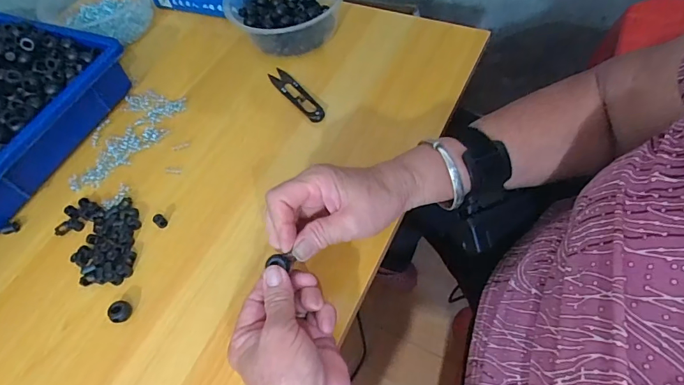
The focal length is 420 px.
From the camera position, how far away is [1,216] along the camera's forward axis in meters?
0.412

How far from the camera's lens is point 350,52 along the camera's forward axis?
1.660ft

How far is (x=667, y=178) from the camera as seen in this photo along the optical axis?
0.218 meters

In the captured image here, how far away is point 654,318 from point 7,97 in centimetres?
55.0

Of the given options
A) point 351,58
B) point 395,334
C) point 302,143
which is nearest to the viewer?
point 302,143

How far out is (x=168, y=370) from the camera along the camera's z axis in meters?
0.330

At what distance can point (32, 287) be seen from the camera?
1.244ft

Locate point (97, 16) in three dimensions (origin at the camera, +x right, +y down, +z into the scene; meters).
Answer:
(-0.327, -0.235, 0.566)

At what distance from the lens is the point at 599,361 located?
20.3 centimetres

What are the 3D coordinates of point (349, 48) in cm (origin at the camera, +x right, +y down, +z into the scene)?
(1.0, -17.4, 50.9)

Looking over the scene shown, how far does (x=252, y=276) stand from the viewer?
36.6 centimetres

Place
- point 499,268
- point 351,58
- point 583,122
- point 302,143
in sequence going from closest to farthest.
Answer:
point 583,122
point 499,268
point 302,143
point 351,58

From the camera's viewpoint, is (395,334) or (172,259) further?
(395,334)

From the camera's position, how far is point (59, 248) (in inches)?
15.57

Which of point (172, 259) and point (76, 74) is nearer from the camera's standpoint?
point (172, 259)

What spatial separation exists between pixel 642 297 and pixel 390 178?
0.549 ft

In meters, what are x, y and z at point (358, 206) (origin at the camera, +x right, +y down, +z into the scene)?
(0.012, 0.010, 0.300)

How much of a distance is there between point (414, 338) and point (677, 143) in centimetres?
66.8

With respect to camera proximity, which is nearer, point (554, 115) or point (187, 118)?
point (554, 115)

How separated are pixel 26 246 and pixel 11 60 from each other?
212 millimetres

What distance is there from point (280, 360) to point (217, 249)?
0.154m

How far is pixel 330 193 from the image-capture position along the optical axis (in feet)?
0.990

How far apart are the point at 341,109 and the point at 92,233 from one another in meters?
0.274
